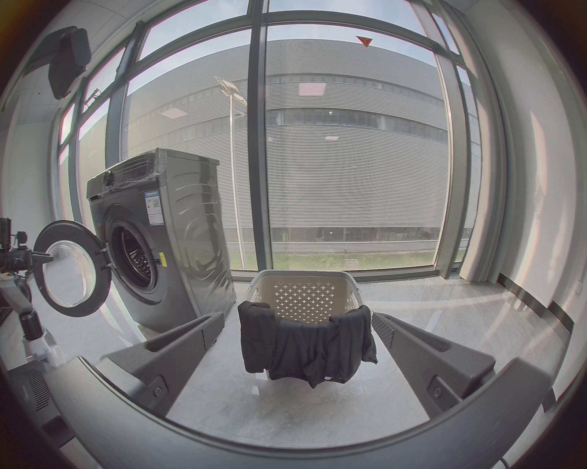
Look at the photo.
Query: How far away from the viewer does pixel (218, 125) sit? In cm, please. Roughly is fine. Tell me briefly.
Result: Measured from the camera, pixel (218, 125) is 88cm away.
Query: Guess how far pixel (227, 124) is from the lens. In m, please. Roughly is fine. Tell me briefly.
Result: Pixel (227, 124) sits 0.88m from the camera.
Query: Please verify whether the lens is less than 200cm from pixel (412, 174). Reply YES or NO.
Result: YES
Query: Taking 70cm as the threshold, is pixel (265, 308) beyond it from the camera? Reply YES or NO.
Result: NO
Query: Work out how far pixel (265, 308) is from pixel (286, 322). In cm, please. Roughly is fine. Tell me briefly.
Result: Pixel (286, 322) lies at a distance from pixel (265, 308) of about 7cm.
